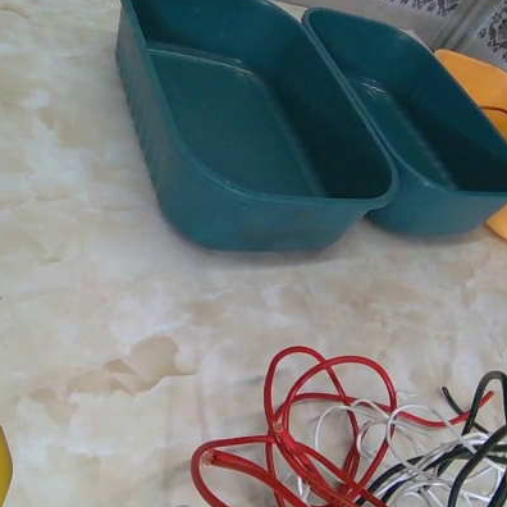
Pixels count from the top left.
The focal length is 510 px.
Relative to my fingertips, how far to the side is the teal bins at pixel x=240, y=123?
left 16 mm
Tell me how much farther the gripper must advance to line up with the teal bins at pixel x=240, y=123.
~352 mm
